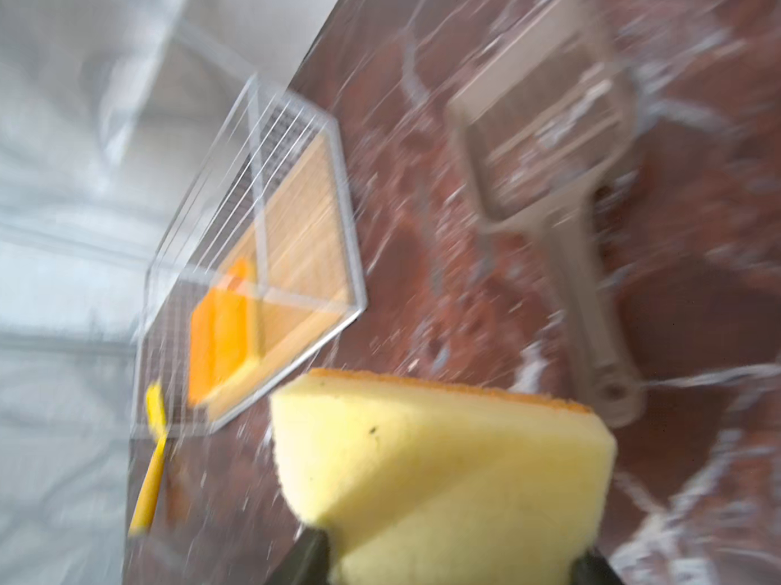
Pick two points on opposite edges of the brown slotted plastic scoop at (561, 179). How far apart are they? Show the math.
Real size ≈ 19.5 cm
Edge pixels: (520, 34), (630, 422)
Size in pixels = sqrt((630 - 520)^2 + (422 - 34)^2) = 403 px
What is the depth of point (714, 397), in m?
0.15
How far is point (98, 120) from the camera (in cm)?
48.4
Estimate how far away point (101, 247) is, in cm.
63.3
